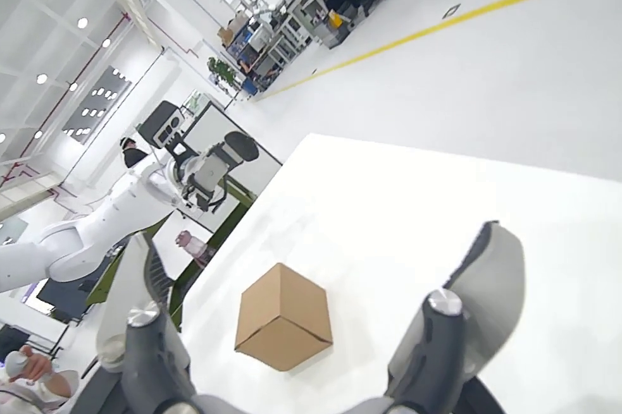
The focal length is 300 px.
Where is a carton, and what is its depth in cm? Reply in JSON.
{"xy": [283, 318], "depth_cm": 31.9}
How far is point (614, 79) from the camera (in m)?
0.911
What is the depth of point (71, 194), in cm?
528.5
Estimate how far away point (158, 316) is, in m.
0.081
